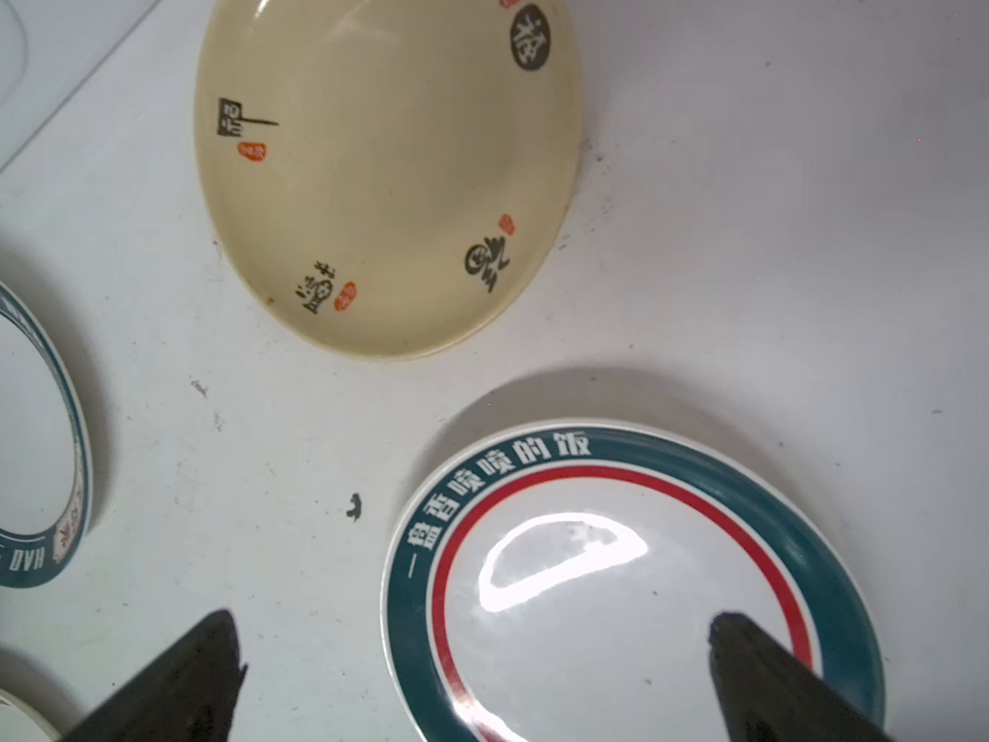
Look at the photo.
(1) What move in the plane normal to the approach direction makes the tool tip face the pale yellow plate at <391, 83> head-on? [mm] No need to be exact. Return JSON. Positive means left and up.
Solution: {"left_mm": 27, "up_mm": 92}
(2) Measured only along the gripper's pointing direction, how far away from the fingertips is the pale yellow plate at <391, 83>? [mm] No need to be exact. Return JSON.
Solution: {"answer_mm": 146}
